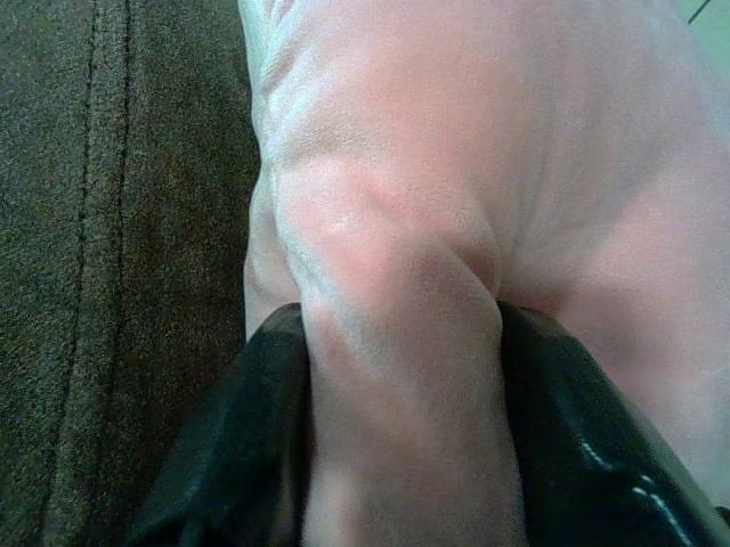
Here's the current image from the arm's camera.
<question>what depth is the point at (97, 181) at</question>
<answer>I'd say 11.8 cm.</answer>
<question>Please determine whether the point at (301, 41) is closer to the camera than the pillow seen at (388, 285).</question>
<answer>no</answer>
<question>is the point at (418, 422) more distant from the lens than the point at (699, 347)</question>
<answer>no</answer>
